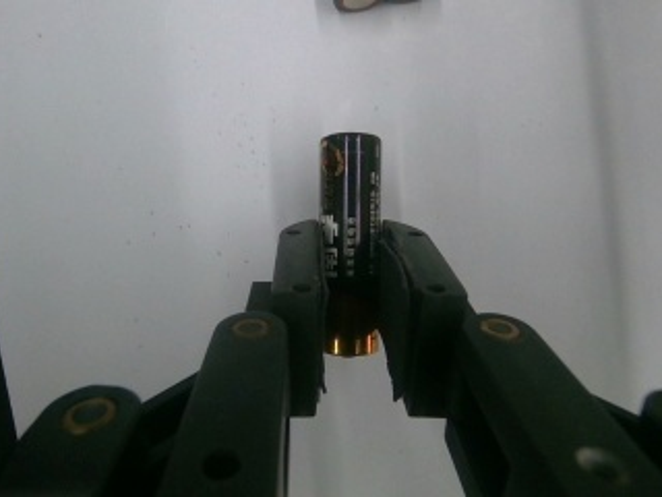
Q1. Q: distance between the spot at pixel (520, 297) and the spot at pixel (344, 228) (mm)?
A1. roughly 68 millimeters

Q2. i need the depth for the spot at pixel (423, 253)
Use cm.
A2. Its depth is about 9.1 centimeters.

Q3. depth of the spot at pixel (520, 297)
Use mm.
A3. Maybe 136 millimeters.

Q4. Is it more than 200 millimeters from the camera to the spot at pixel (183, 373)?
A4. no

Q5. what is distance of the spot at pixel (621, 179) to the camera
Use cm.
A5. Somewhere near 13.5 centimeters.

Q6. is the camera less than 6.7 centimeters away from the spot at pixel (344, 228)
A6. no

